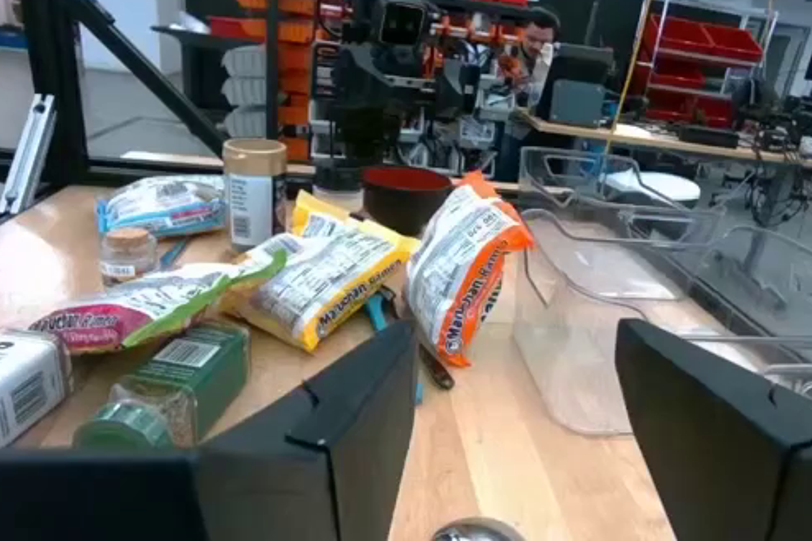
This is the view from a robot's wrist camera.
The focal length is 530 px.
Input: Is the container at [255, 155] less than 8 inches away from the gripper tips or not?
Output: no
